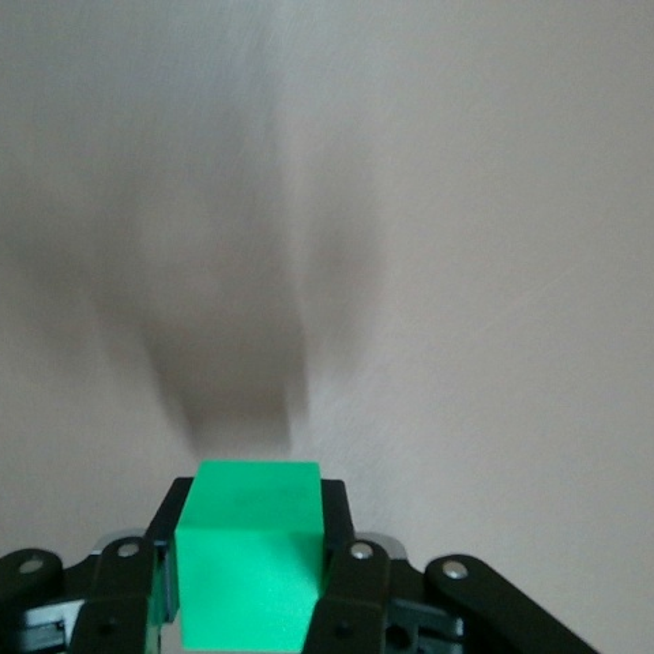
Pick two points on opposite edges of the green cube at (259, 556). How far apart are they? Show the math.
Physical span ≈ 3.3 cm
Endpoints: (177, 555), (321, 557)
Span in pixels = √((321 - 177)² + (557 - 555)²) = 144 px
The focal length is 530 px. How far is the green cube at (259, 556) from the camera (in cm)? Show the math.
Depth = focal length × physical span / span in pixels = 530 × 3.3 / 144 = 12.1 cm
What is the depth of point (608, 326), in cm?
19.3
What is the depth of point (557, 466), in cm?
20.8
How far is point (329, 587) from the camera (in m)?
0.099
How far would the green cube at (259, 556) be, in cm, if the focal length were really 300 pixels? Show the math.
Depth = focal length × physical span / span in pixels = 300 × 3.3 / 144 = 6.9 cm
